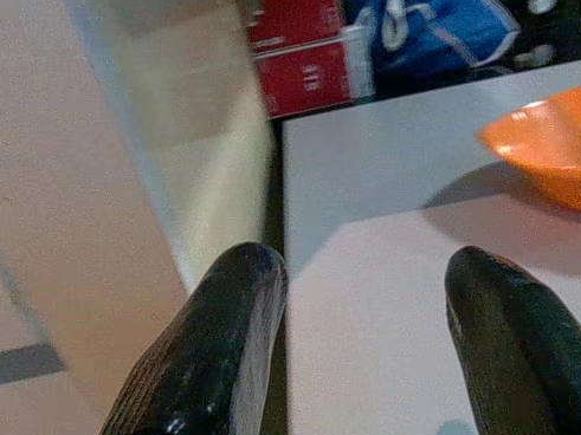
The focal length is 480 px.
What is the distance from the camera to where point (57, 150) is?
23.1cm

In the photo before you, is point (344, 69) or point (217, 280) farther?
point (344, 69)

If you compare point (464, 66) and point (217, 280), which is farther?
point (464, 66)

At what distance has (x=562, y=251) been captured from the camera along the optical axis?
32.9 centimetres

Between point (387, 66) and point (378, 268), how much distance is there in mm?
559

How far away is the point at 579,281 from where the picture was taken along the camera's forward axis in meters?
0.296

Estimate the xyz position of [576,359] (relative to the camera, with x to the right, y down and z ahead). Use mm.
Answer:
(37, 19, 60)

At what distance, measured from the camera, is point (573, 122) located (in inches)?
16.44

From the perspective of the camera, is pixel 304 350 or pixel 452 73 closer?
pixel 304 350

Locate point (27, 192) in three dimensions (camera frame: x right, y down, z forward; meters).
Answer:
(-0.126, -0.012, 0.241)

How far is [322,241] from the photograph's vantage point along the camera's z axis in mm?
427

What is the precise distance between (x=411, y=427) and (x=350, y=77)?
63.7 cm

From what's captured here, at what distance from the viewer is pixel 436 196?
44.6cm

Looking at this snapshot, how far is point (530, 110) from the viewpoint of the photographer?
1.418ft

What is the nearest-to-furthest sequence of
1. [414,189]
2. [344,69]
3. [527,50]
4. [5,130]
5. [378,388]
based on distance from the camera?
[5,130] → [378,388] → [414,189] → [344,69] → [527,50]

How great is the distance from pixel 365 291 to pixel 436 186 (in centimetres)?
16.8

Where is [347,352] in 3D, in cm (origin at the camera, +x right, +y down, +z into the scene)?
(3.6, 8.5, 29.8)

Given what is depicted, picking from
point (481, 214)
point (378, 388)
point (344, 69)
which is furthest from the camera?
point (344, 69)

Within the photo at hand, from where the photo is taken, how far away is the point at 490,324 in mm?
76

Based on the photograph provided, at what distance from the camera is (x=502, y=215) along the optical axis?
1.284 ft

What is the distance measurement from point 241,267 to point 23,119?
0.601ft

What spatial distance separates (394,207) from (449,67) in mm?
511
